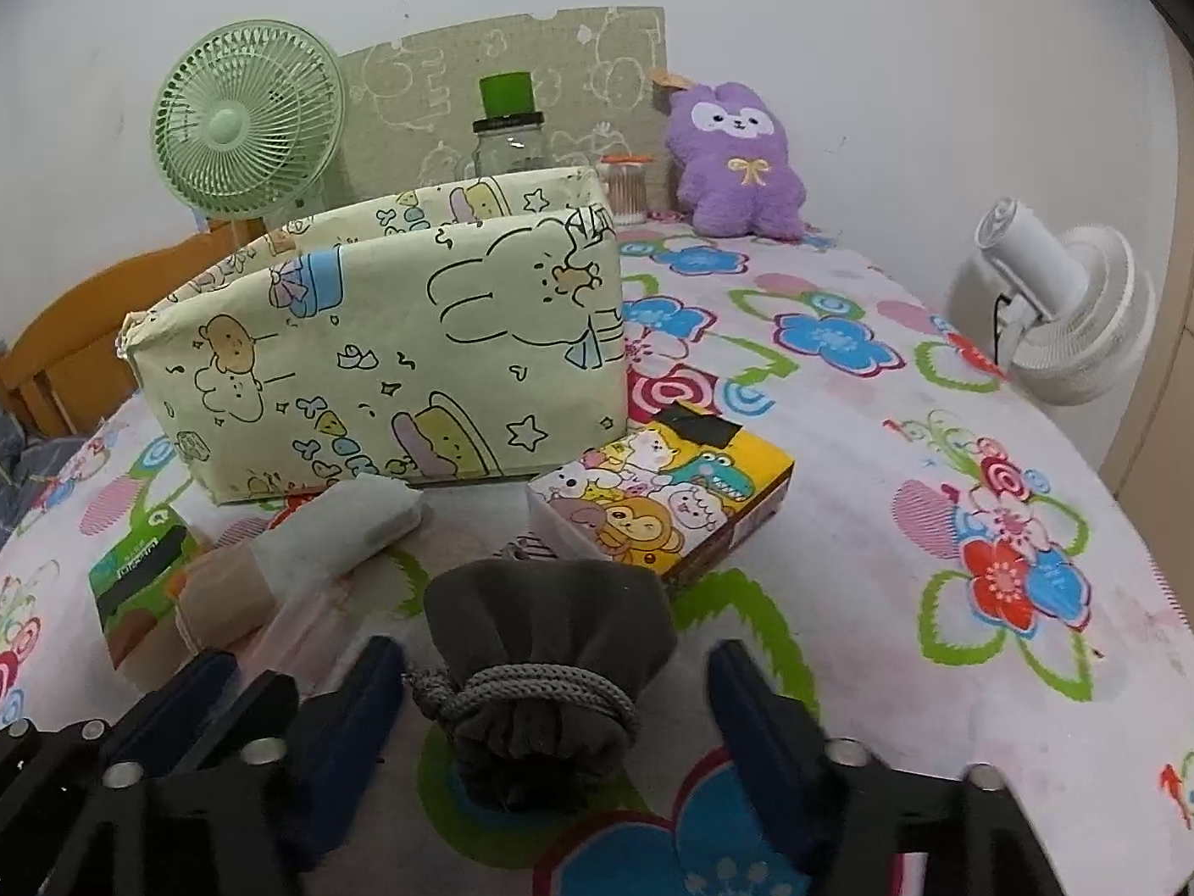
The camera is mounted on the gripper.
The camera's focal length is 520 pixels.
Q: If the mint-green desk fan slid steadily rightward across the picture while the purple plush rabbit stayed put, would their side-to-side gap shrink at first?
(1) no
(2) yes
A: 2
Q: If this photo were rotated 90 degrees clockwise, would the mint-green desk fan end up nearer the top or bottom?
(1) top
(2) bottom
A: 1
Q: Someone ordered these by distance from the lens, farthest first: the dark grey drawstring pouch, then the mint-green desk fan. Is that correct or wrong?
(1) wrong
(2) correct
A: 1
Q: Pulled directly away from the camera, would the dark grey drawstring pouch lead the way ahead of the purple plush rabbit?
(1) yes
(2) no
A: 2
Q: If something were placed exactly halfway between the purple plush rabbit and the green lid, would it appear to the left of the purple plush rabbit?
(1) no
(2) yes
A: 2
